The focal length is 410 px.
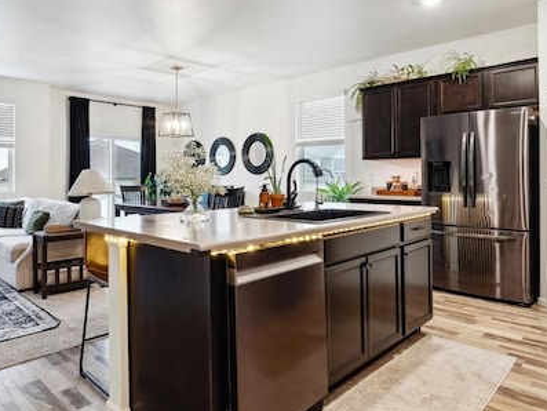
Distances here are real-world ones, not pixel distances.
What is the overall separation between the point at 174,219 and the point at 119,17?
243 centimetres

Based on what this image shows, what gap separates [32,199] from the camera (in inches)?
222

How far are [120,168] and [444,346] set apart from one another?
20.4 ft

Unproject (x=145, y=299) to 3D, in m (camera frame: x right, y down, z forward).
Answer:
(-0.61, 0.44, 1.90)

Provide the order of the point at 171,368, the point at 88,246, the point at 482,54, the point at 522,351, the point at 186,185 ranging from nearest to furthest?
the point at 171,368 < the point at 186,185 < the point at 88,246 < the point at 522,351 < the point at 482,54

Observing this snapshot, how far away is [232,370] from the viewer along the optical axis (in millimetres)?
1655

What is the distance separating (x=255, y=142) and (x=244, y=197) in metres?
0.97

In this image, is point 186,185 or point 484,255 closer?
point 186,185

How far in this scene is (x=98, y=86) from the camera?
6.41 metres

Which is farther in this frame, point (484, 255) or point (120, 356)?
point (484, 255)

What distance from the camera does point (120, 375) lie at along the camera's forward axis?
2.01m

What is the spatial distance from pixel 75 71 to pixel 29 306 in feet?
11.4

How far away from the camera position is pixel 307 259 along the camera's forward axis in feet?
6.58

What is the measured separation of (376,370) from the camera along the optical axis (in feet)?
8.84

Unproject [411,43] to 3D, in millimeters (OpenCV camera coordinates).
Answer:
(1585, -1911, 4943)

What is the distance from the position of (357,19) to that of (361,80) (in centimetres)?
166

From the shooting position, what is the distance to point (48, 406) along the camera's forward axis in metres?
2.09

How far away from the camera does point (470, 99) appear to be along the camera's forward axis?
14.7ft

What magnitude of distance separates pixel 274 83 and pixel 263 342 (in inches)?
220

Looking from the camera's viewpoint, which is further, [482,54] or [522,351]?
[482,54]

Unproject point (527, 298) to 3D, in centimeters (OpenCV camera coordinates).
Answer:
(219, 80, 397)

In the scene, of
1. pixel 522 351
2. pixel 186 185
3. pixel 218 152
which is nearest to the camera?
pixel 186 185

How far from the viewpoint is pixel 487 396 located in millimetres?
2433
